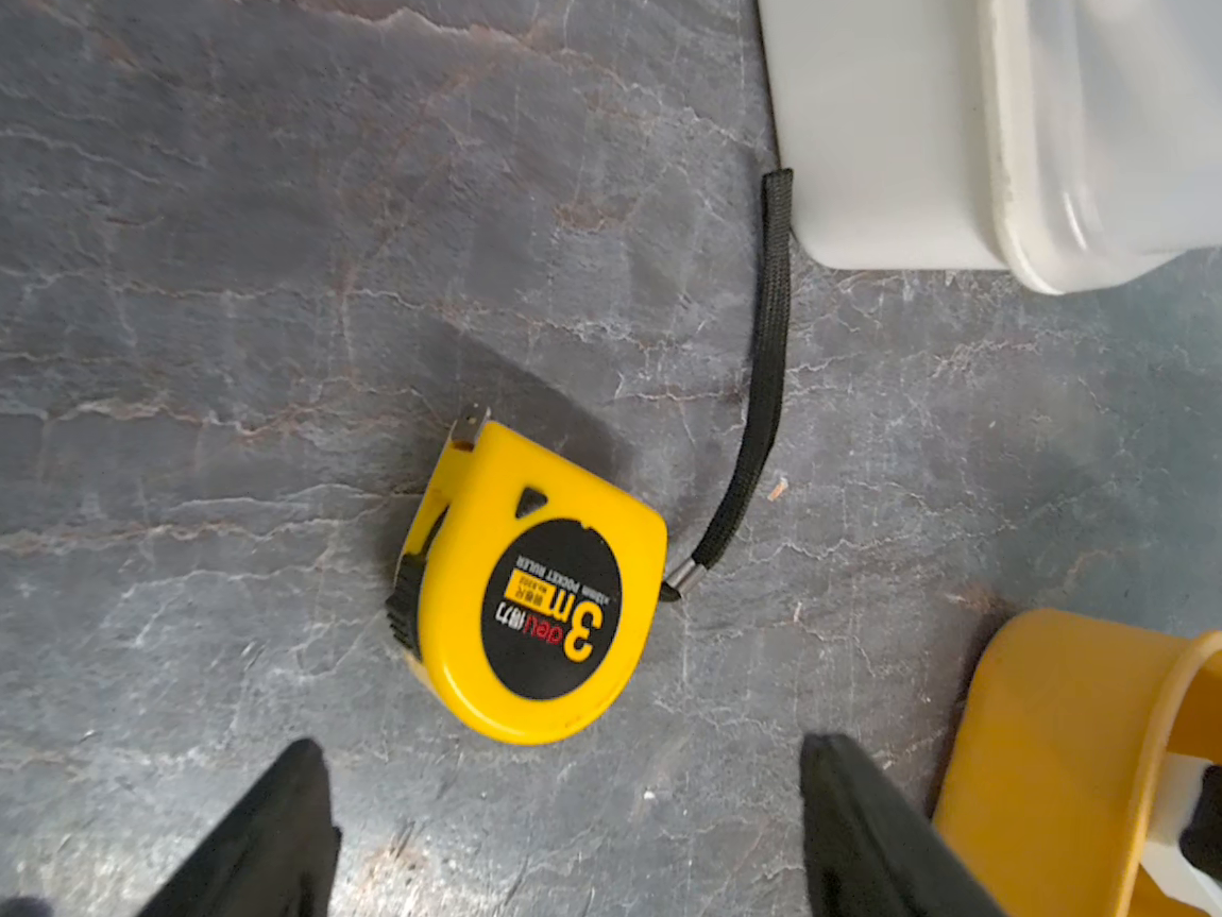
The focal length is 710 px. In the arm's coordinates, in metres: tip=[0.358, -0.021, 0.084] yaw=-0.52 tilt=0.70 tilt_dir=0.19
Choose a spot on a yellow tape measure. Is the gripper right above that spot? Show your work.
Yellow tape measure: pixel (538, 553)
Spot straight below the gripper: (427, 660)
Offset right in the image: about 0.024 m
Offset up in the image: about 0.016 m
Image right, in the arm's axes = (cos(yaw), sin(yaw)) = (cos(-0.52), sin(-0.52)) = (0.868, -0.497)
Image up, in the arm's axes = (-sin(yaw), cos(yaw)) = (0.497, 0.868)
Move = offset right * image right + offset up * image up = 0.024 * (0.868, -0.497) + 0.016 * (0.497, 0.868) = (0.029, 0.002) m
Target = tip + move = (0.358, -0.021) + (0.029, 0.002) = (0.387, -0.019) m
Distance to move = sqrt(0.029^2 + 0.002^2) = 0.029 m
Lined up (within 0.02 m)? 0.029 >= 0.02, so no
